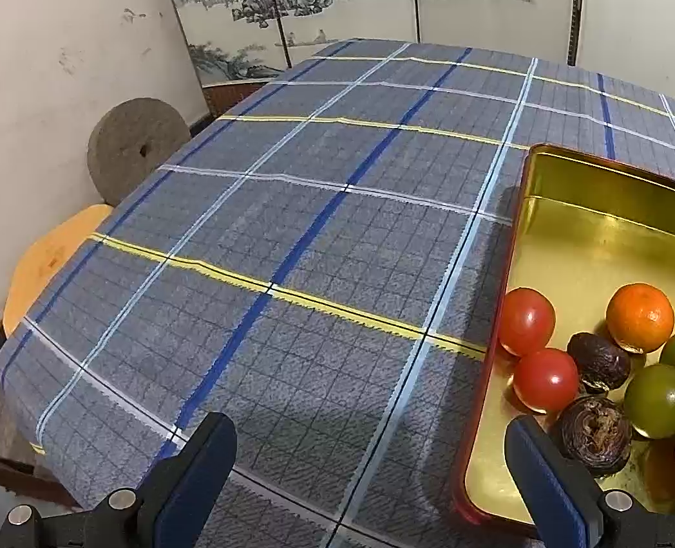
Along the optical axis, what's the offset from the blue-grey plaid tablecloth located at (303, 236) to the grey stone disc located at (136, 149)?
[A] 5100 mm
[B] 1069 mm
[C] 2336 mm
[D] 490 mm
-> B
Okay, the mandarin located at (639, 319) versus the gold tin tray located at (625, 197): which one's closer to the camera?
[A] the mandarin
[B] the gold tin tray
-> A
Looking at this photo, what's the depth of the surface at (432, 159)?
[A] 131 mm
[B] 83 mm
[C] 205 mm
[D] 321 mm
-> D
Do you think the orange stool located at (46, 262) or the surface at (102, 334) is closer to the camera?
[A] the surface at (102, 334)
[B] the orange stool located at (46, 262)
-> A
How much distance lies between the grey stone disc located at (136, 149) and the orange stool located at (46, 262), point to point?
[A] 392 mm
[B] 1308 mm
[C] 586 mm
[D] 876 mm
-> D
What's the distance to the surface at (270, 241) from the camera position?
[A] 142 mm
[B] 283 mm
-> B
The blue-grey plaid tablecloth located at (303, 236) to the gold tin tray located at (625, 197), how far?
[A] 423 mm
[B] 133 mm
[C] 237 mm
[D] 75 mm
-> C
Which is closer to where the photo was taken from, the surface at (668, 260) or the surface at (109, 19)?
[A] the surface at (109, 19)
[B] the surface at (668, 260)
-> B
